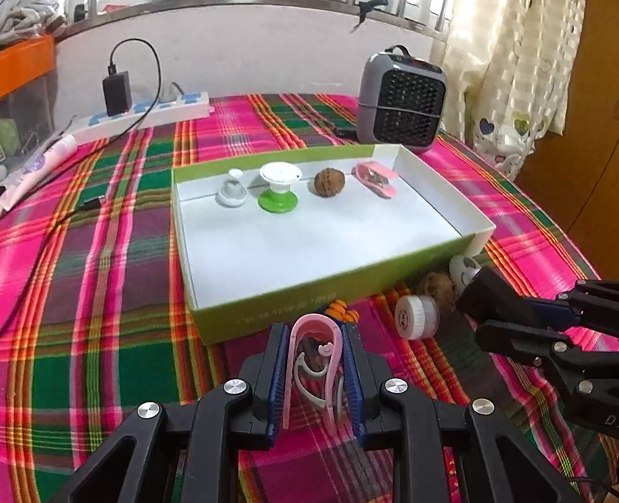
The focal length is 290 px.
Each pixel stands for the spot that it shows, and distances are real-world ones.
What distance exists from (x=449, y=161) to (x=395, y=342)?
32.7 cm

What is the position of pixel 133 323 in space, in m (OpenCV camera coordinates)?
(-0.110, 0.044, 0.151)

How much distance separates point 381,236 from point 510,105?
742 millimetres

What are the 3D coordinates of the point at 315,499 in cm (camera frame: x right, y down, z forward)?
(0.2, 11.7, 9.8)

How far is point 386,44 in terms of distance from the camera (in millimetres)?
547

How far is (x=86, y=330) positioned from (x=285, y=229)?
166 mm

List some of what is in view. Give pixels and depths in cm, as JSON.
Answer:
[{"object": "white-and-blue power strip", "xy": [173, 111], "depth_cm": 35.9}, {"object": "pink plastic clip", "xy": [377, 179], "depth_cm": 27.3}, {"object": "small white lidded pot", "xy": [233, 193], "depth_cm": 22.5}, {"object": "black grille", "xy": [400, 102], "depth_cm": 30.5}, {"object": "grey inner spring", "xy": [315, 374], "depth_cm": 11.4}, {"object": "black adapter", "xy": [116, 93], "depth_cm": 31.4}]

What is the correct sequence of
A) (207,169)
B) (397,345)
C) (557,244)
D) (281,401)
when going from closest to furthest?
(281,401) → (397,345) → (207,169) → (557,244)

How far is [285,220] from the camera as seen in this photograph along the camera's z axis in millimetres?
231

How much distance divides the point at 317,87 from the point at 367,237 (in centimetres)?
51.4

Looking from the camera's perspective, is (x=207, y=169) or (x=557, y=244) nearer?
(x=207, y=169)

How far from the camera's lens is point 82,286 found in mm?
162

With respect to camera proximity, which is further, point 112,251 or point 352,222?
point 352,222

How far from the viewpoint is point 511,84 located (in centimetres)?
53.8

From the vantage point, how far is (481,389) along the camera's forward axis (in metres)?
0.144

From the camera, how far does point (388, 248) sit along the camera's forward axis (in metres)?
0.222

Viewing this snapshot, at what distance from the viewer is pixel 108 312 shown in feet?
0.501

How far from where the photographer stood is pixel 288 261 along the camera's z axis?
0.661ft
